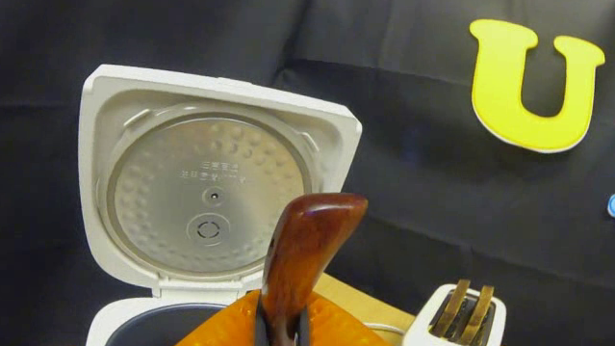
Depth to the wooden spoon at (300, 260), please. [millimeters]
About 101 mm
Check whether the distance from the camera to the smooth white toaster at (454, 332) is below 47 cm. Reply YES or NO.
YES
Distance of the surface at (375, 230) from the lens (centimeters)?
About 82.1 cm
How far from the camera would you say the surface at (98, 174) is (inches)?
About 9.3 in
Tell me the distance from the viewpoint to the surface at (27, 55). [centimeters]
About 41.5 cm
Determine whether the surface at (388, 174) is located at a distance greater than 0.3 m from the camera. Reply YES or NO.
YES
